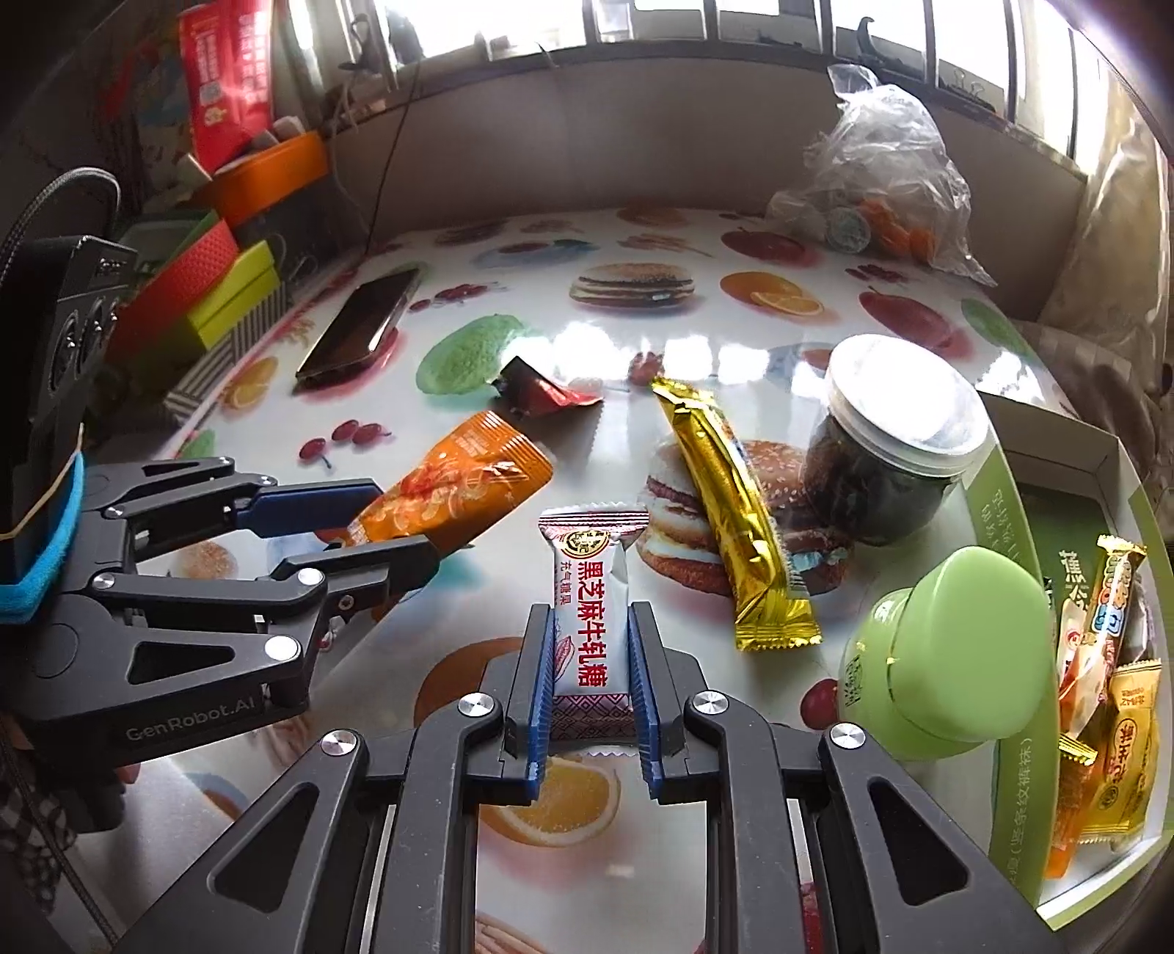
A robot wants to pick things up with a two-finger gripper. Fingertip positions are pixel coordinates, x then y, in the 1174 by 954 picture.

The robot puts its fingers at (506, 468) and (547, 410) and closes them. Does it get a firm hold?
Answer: No

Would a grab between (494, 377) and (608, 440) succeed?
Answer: Yes

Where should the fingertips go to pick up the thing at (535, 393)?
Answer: [[522, 432], [561, 382]]

